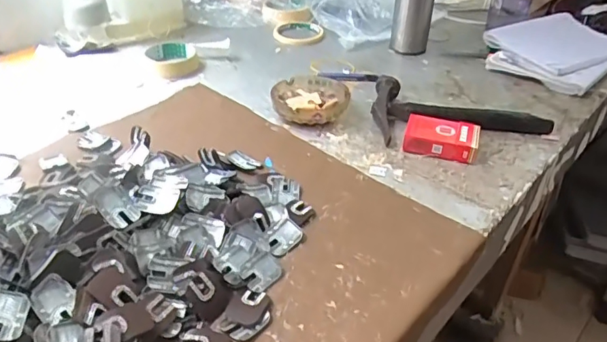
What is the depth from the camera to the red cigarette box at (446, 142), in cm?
64.0
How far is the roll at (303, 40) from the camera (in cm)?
93.8
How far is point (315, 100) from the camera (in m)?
0.69
